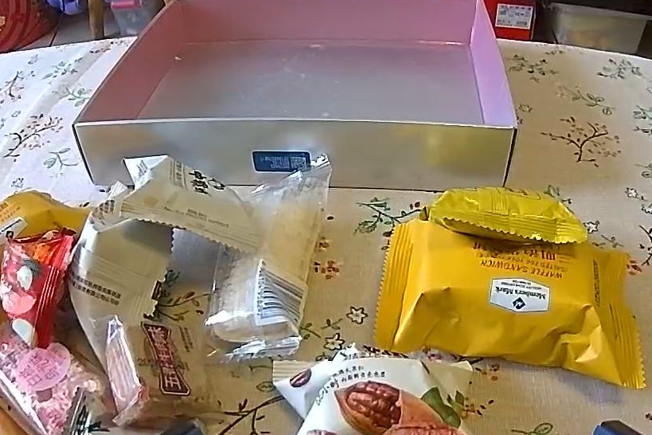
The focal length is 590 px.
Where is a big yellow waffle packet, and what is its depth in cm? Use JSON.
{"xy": [505, 295], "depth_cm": 23.1}
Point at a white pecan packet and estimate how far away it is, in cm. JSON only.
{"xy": [383, 433], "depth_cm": 18.5}
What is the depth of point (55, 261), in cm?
22.1
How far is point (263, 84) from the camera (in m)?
0.40
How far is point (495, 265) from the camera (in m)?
0.23
